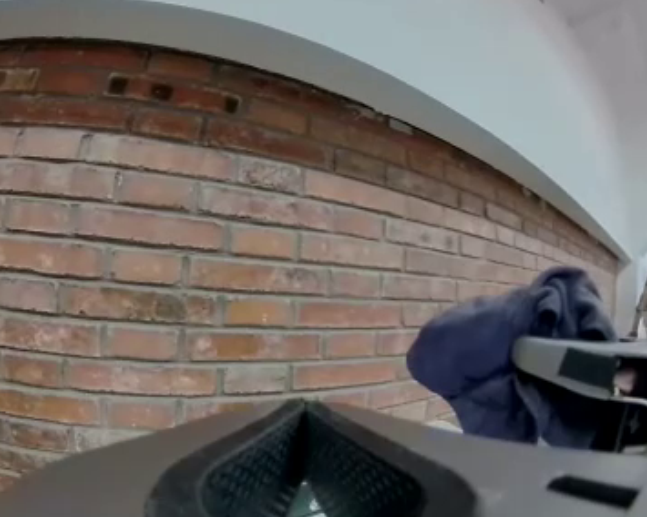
- in the picture how much farther away the surface at 339,308 is than the surface at 210,432
(A) 29.0 inches
(B) 17.1 inches
- (B) 17.1 inches
- Tell me: the surface at 59,221 or the cloth seen at 505,357, which is nearer the camera?
(A) the surface at 59,221
(B) the cloth seen at 505,357
- (B) the cloth seen at 505,357
- How far back from the lens is the surface at 500,448?
(A) 8.3 inches
(B) 2.5 inches
(C) 15.4 inches
(D) 4.5 inches
- (B) 2.5 inches
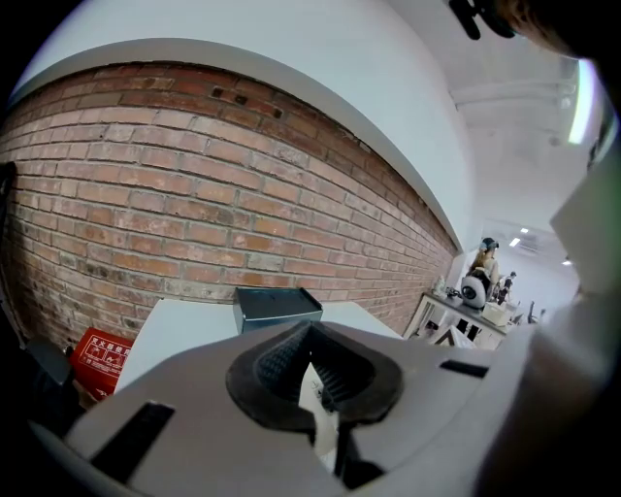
- in the picture how much farther away the box seen at 277,306 is than the surface at 280,340
(A) 8.8 inches
(B) 12.8 inches
- (B) 12.8 inches
- Tell me: the surface at 351,129 or the surface at 345,236, which is nearer the camera?
(A) the surface at 351,129
(B) the surface at 345,236
- (A) the surface at 351,129
- How far back from the lens is the surface at 233,313?
(A) 15.9 inches
(B) 7.8 inches
- (A) 15.9 inches
